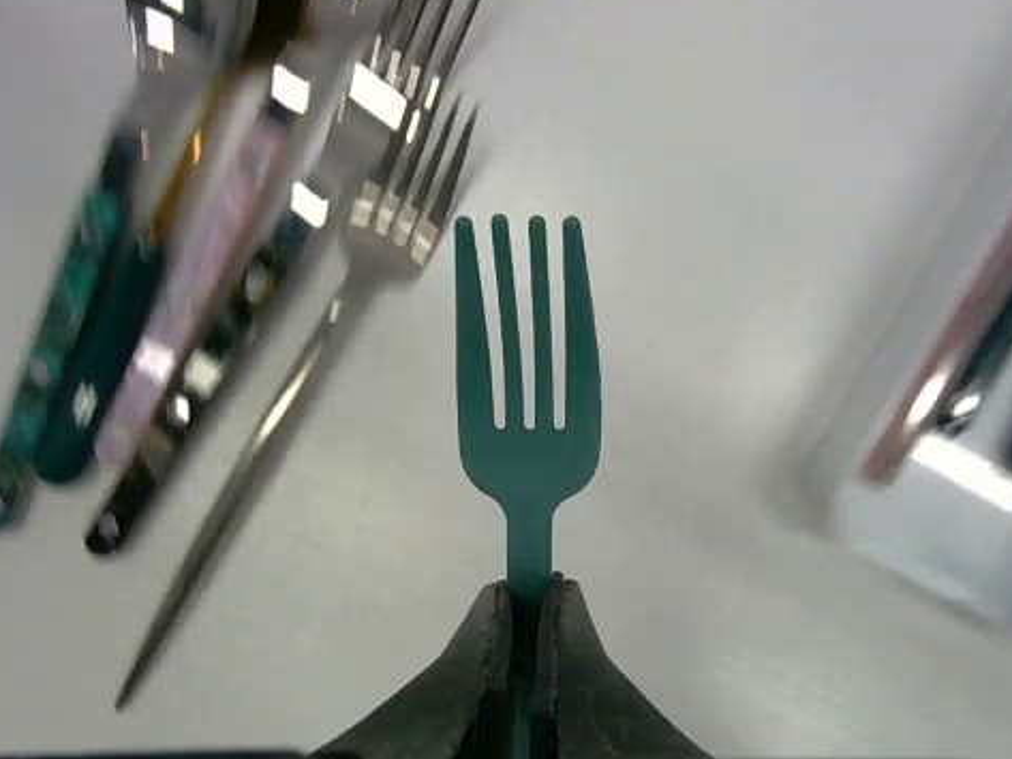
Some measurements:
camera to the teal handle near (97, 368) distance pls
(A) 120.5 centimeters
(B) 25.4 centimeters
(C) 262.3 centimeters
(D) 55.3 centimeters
B
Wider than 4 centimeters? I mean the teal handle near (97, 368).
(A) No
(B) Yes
A
